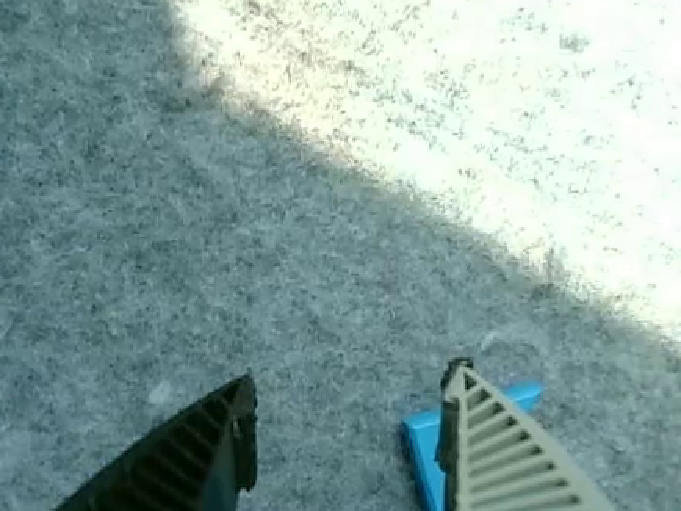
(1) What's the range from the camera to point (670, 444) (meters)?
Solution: 0.185
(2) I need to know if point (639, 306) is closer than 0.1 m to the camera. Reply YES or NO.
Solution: NO
